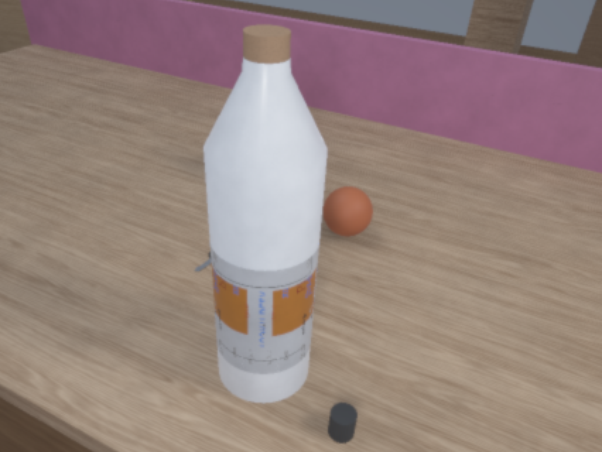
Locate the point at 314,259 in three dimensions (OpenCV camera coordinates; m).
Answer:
(0.010, 0.026, 0.406)

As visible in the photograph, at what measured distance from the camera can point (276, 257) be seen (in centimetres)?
37.5

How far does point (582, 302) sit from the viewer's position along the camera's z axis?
60.8cm

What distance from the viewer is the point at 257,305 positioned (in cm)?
39.9

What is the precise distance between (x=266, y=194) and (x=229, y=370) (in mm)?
193

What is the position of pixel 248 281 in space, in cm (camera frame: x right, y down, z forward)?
(-4.0, 4.2, 38.7)

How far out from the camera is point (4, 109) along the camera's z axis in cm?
100.6

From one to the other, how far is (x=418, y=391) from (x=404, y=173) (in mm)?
453

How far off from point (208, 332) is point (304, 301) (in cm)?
16.3

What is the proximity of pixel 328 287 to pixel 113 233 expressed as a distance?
0.294 metres

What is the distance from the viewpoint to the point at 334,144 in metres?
0.942

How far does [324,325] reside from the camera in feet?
1.817

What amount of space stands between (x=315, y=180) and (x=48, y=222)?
1.586 ft

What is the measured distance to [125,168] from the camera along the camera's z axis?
82.9 centimetres

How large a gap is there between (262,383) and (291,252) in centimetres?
14.3

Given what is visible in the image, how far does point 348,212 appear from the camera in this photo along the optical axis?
657 mm

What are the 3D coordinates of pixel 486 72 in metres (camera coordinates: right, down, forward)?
(0.315, -0.259, 0.906)

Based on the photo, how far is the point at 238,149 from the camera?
0.339 metres
